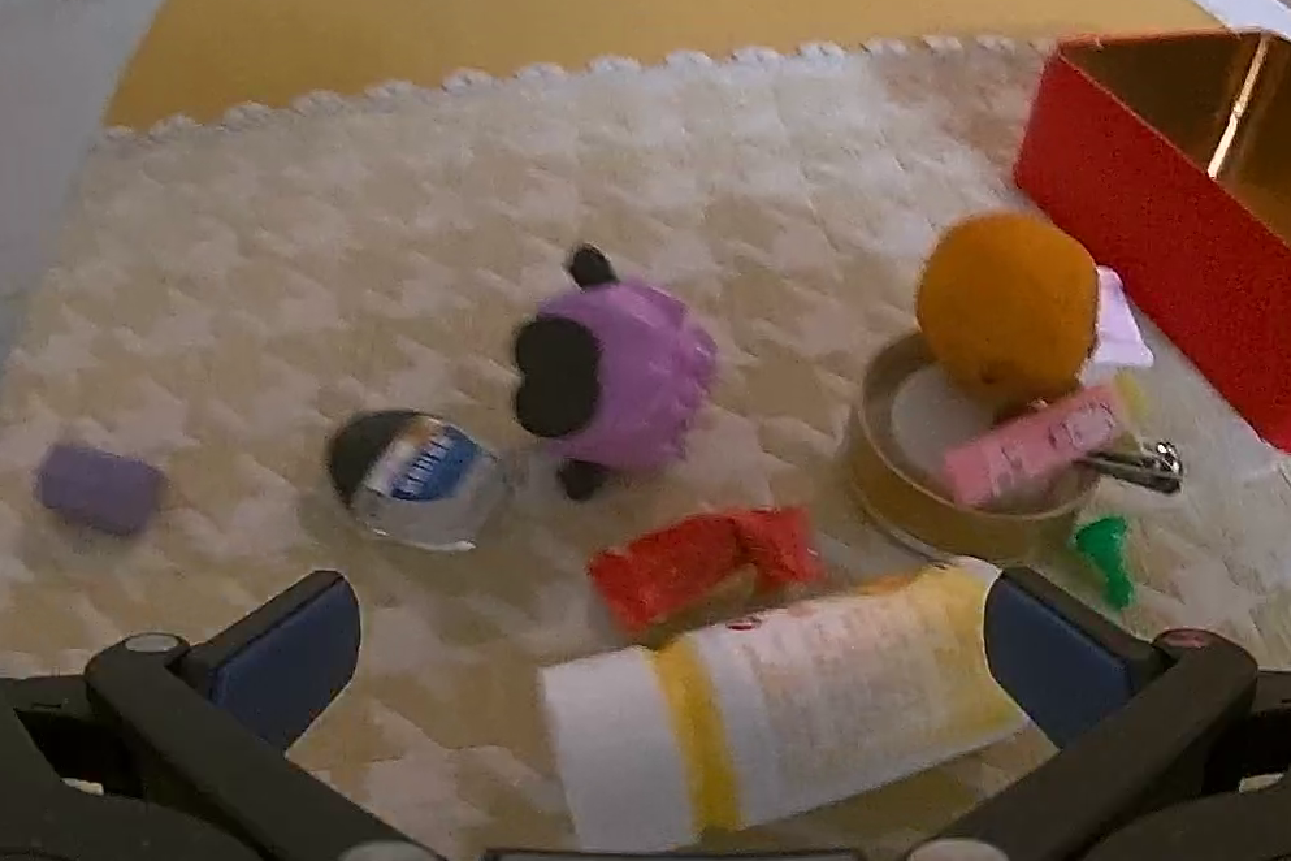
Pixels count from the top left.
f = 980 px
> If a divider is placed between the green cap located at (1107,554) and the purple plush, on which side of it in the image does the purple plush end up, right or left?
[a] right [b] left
[b] left
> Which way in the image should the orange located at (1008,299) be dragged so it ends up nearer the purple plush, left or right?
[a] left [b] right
[a] left
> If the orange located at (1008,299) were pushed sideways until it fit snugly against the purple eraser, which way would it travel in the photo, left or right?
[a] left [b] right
[a] left
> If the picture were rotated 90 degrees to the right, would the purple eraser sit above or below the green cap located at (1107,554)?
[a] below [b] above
[b] above
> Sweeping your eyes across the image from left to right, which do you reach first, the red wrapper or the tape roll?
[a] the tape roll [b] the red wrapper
[b] the red wrapper
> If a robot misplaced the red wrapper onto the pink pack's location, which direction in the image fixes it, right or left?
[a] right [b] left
[b] left
